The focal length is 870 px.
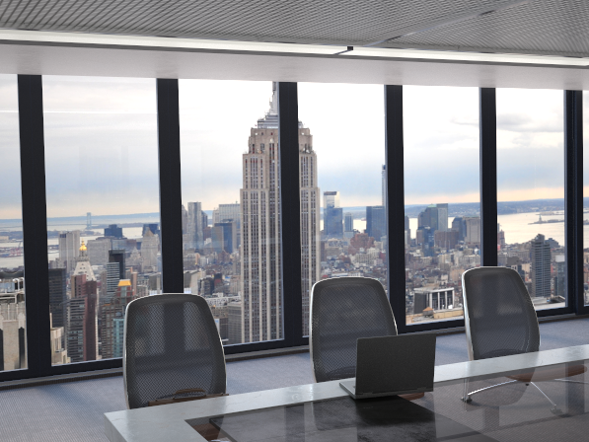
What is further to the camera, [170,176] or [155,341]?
[170,176]

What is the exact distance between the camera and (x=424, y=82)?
8203 millimetres

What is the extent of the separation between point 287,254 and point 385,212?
1.13 meters

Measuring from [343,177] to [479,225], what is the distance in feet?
5.58

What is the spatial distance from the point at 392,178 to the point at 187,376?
492 cm

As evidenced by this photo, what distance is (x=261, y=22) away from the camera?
128 inches

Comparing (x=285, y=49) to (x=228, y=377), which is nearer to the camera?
(x=285, y=49)

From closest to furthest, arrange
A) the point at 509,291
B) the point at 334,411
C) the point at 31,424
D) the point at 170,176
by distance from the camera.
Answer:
1. the point at 334,411
2. the point at 509,291
3. the point at 31,424
4. the point at 170,176

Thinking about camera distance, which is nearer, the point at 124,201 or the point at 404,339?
the point at 404,339

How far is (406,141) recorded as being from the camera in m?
8.78

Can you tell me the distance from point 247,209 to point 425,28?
4.96 m

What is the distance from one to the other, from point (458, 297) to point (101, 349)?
3.69m

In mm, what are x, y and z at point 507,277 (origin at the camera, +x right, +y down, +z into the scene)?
(1238, 330, 5023)

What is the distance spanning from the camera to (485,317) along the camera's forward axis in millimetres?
4873

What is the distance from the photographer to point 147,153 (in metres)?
7.74

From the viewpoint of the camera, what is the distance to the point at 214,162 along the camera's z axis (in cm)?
799

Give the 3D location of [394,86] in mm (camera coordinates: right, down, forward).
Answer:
(997, -1346, 8676)

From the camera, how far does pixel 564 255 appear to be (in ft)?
31.7

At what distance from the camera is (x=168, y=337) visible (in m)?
4.18

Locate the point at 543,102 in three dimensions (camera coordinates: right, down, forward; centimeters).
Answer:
(273, -131, 944)

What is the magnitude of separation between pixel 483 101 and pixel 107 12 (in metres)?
6.65

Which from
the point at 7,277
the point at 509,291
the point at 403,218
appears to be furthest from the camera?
the point at 403,218

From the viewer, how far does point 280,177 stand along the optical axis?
27.0ft
